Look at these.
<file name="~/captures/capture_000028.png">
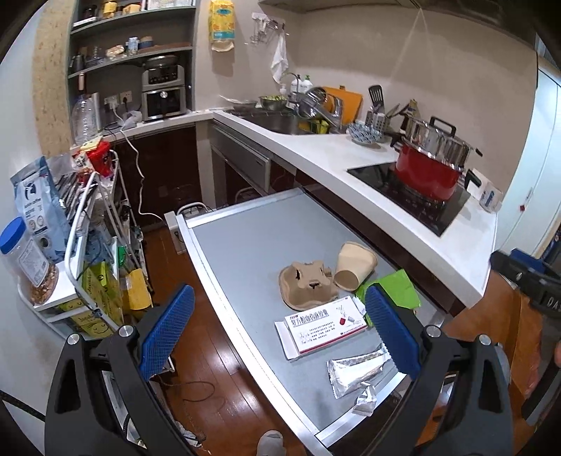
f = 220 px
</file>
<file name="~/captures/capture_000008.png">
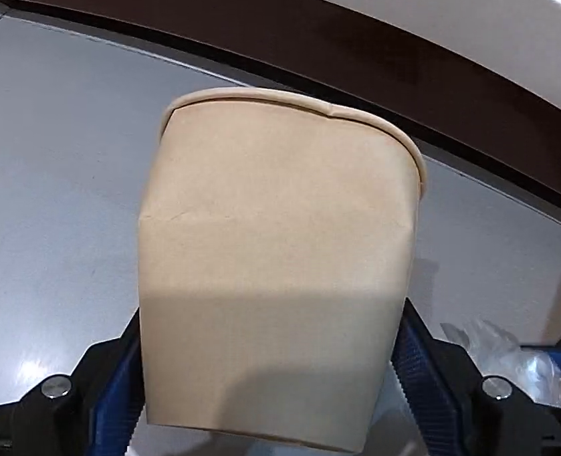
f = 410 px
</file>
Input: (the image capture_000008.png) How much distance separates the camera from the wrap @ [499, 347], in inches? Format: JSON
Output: {"estimate_in": 5.5}
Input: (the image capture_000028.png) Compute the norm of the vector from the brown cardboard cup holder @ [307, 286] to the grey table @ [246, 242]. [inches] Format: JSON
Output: {"estimate_in": 7.3}
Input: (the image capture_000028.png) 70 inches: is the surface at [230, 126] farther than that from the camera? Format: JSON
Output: {"estimate": false}
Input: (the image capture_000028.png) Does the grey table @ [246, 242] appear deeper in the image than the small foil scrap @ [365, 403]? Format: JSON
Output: {"estimate": true}
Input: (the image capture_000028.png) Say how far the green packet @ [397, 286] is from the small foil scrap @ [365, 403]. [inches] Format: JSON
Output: {"estimate_in": 8.6}
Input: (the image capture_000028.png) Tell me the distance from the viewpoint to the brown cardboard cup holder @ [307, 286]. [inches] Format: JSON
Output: {"estimate_in": 13.8}
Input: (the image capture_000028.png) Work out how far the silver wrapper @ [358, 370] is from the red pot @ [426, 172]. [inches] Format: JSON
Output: {"estimate_in": 18.0}
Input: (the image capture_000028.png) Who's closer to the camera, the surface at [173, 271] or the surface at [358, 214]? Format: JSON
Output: {"estimate": "surface at [358, 214]"}
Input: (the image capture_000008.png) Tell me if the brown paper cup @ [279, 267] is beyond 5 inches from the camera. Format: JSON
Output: {"estimate": false}
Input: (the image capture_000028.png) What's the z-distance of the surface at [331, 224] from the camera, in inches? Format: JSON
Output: {"estimate_in": 21.4}
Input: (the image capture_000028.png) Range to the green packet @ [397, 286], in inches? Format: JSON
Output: {"estimate_in": 13.7}
